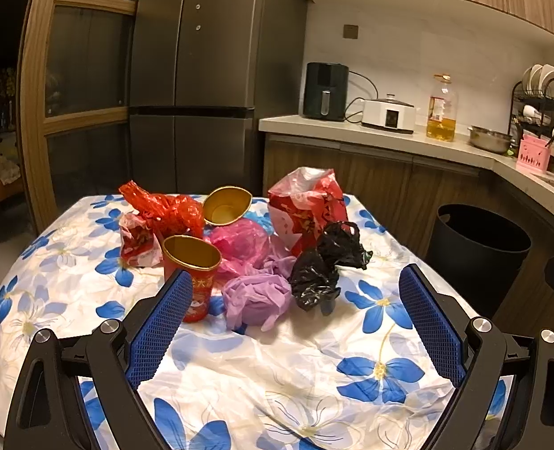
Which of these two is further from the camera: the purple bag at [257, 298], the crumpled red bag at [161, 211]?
the crumpled red bag
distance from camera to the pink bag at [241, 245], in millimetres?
376 mm
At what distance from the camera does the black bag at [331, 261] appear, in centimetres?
30.9 cm
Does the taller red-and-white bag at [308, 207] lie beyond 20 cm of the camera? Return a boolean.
true
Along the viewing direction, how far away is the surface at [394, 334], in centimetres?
30.7 cm
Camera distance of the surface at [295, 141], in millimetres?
1066 mm
